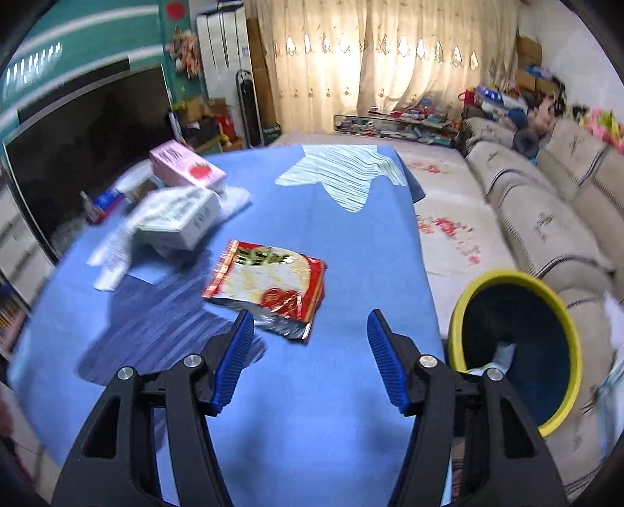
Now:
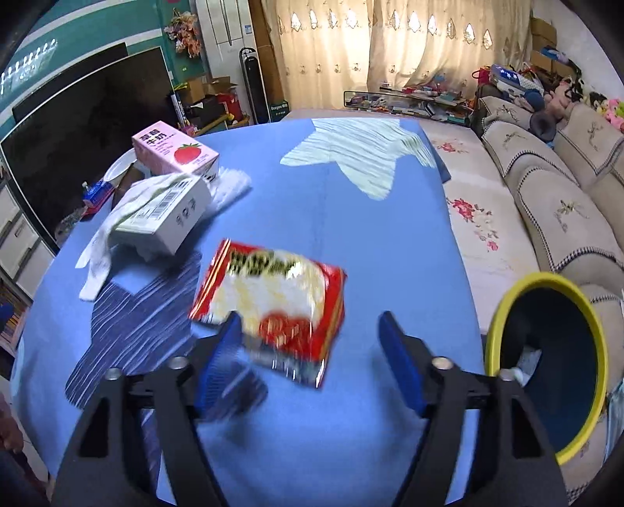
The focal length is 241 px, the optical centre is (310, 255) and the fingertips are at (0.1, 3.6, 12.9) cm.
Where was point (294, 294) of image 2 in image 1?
[287, 276]
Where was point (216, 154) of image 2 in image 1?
[224, 174]
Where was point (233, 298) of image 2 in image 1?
[240, 282]
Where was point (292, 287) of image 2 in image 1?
[285, 272]
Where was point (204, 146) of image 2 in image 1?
[213, 166]
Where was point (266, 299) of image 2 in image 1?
[266, 281]
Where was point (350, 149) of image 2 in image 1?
[333, 172]
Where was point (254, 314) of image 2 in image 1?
[257, 292]
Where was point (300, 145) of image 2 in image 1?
[292, 168]
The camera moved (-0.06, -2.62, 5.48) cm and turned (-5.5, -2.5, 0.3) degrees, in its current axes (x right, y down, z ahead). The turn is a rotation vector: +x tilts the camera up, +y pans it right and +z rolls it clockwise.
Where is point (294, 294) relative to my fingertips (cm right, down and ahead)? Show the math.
In image 1: (287, 276)
Lens distortion: small
With the camera's turn undone = (287, 276) rotated by (5.5, 2.5, -0.3) degrees = (298, 253)
Shift in y = 253 - 294 = -41 px
Pixels from centre = 253 - 255 = -2 px
Depth = (focal length · move down - pixels from centre · move ahead) / shift = (241 · (-2.62) - (-2) · 5.48) / (-41) = (-631.42 - (-10.96)) / (-41) = -620.46 / (-41) = 15.1 cm
Right of the camera = (x - centre x) · depth / focal length = (294 - 310) · 15.1 / 241 = -1.0 cm
Down from the camera = (y - centre y) · depth / focal length = (294 - 255) · 15.1 / 241 = 2.4 cm
From the fingertips = (right, down, depth) - fingertips = (-1.0, 2.4, 15.1) - (0.1, 3.6, 12.9) = (-1.1, -1.2, 2.2) cm
Is that point where the fingertips would close? no
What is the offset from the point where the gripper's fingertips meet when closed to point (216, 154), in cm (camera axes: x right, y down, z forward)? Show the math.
In image 1: (224, 174)
Lens distortion: too large to triangulate
Estimated depth ≈ 23.0 cm
Right of the camera ≈ -10.2 cm
Down from the camera ≈ -10.9 cm
From the fingertips = (right, down, depth) - fingertips = (-10.2, -10.9, 23.0) - (0.1, 3.6, 12.9) = (-10.3, -14.5, 10.1) cm
Is that point where the fingertips would close? no
